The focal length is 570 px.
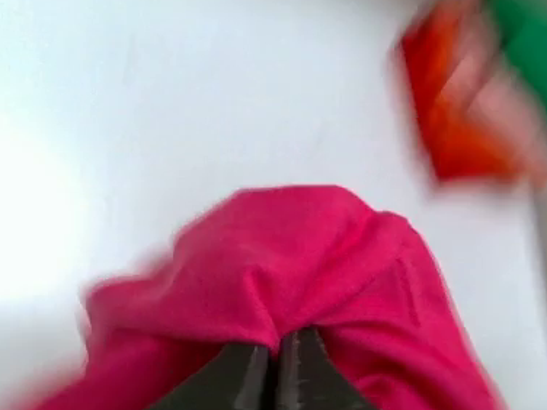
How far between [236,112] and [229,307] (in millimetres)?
444

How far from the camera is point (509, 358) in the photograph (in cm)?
71.3

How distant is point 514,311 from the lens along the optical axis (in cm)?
74.2

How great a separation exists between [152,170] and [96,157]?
0.05m

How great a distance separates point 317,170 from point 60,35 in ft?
0.87

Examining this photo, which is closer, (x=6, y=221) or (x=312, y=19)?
(x=6, y=221)

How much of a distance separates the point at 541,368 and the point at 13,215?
0.69 meters

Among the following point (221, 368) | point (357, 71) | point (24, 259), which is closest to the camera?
point (221, 368)

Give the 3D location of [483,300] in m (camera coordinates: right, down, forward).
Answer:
(0.269, 0.121, 0.708)

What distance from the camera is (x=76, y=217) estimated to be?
43.8 cm

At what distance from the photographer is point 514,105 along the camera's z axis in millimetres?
674

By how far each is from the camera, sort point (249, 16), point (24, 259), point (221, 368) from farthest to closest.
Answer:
point (249, 16) → point (24, 259) → point (221, 368)

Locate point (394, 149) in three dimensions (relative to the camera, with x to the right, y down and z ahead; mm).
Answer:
(144, -65, 679)

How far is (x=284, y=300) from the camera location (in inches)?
5.02

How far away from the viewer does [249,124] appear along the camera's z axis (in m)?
0.56

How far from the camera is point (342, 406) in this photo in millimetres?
82

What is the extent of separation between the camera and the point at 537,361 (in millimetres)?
748

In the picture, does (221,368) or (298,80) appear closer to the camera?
(221,368)

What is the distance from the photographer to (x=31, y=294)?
0.40 metres

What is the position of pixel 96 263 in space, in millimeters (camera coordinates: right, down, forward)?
(-133, 45, 437)

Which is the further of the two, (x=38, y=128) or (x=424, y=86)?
(x=424, y=86)

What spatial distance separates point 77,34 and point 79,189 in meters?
0.13

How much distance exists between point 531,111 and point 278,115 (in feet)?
1.05
